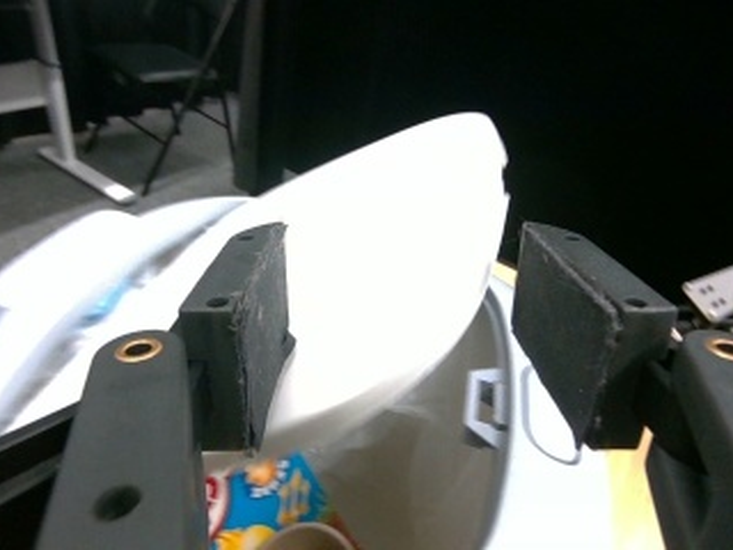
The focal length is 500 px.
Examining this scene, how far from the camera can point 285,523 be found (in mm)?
271

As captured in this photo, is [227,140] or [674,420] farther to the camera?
[227,140]

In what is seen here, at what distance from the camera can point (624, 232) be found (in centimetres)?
118.4

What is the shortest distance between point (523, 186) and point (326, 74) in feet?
2.40

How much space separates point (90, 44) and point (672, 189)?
2.17 metres

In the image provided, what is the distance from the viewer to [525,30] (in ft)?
3.79

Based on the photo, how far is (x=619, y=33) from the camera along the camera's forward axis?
1.05 m

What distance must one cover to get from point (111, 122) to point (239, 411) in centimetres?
265.7

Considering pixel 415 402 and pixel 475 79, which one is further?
pixel 475 79

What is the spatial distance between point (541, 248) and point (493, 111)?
129.0 centimetres

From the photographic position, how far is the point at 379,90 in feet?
4.91

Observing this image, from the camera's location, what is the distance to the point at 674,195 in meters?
1.09

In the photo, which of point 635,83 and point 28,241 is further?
point 28,241

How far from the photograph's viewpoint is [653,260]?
116.8cm

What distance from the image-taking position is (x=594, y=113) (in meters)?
1.13

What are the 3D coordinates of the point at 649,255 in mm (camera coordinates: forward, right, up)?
(1170, 672, 46)

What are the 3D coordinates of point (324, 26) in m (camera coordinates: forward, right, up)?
(1.507, -0.128, 0.755)
